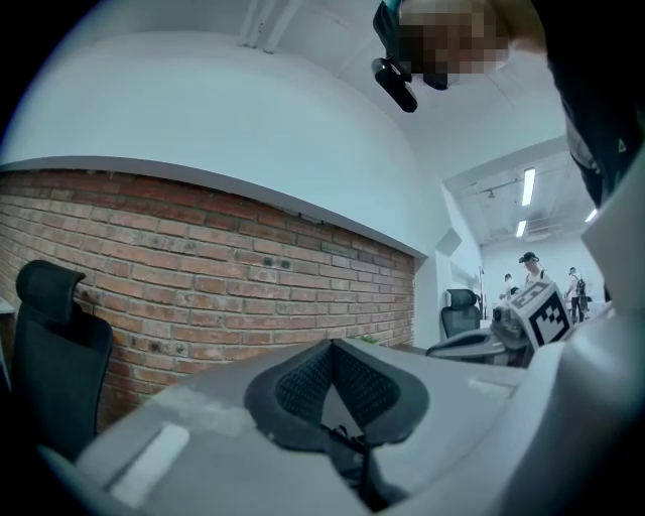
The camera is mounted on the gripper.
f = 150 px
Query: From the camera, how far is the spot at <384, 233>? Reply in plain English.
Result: About 75.5 centimeters from the camera.
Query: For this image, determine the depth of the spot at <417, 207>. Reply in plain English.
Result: About 107.3 centimeters from the camera.
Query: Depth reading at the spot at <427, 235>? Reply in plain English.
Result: 107.0 centimeters or so.
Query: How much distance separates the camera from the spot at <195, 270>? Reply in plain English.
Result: I'd estimate 41.5 centimeters.
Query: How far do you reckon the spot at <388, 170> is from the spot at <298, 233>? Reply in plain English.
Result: ~79.1 centimeters
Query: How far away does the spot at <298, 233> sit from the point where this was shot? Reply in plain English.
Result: 64.4 centimeters or so.
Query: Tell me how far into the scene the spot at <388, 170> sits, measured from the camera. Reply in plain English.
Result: 91.4 centimeters from the camera.
